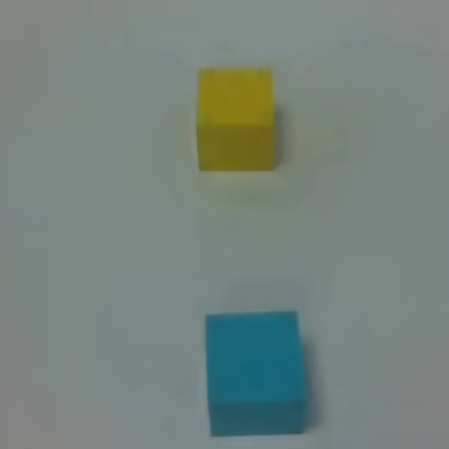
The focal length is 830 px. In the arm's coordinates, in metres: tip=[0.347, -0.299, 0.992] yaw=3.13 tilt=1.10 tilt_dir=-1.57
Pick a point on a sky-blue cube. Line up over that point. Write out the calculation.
Sky-blue cube: pixel (253, 374)
Going straight down, the gripper lands: below the picture
Gap right in the picture ~ 0.023 m
Gap up in the picture ~ 0.108 m
Picture right, in the arm's axes = (cos(yaw), sin(yaw)) = (cos(3.13), sin(3.13)) = (-1.000, 0.012)
Picture up, in the arm's axes = (-sin(yaw), cos(yaw)) = (-0.012, -1.000)
Move = gap right * picture right + gap up * picture up = 0.023 * (-1.000, 0.012) + 0.108 * (-0.012, -1.000) = (-0.024, -0.108) m
New position = tip + move = (0.347, -0.299) + (-0.024, -0.108) = (0.323, -0.407) m
Length of the move = sqrt((-0.024)**2 + (-0.108)**2) = 0.111 m
Lined up already (within 0.02 m)? 0.111 >= 0.02, so no
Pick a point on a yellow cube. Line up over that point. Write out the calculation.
Yellow cube: pixel (236, 119)
Going straight down, the gripper lands: below the picture
Gap right in the picture ~ 0.023 m
Gap up in the picture ~ 0.249 m
Picture right, in the arm's axes = (cos(yaw), sin(yaw)) = (cos(3.13), sin(3.13)) = (-1.000, 0.012)
Picture up, in the arm's axes = (-sin(yaw), cos(yaw)) = (-0.012, -1.000)
Move = gap right * picture right + gap up * picture up = 0.023 * (-1.000, 0.012) + 0.249 * (-0.012, -1.000) = (-0.026, -0.249) m
New position = tip + move = (0.347, -0.299) + (-0.026, -0.249) = (0.321, -0.548) m
Length of the move = sqrt((-0.026)**2 + (-0.249)**2) = 0.250 m
Lined up already (within 0.02 m)? 0.250 >= 0.02, so no
